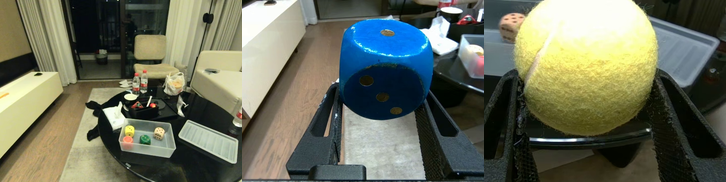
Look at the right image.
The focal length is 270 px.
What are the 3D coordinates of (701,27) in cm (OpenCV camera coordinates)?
(22.1, -15.1, 68.6)

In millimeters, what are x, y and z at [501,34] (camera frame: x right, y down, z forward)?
(-211, -117, 535)

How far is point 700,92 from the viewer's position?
513 mm

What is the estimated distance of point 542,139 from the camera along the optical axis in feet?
1.259

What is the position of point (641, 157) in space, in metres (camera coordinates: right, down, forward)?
(0.107, 0.198, 0.869)

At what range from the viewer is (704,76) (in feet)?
1.811

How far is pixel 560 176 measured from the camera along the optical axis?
790 millimetres

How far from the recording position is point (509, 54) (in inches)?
16.93

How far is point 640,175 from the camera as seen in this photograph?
2.704 feet

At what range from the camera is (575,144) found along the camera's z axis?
0.389 m

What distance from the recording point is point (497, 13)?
55.2 cm

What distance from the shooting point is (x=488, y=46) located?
41.7 cm
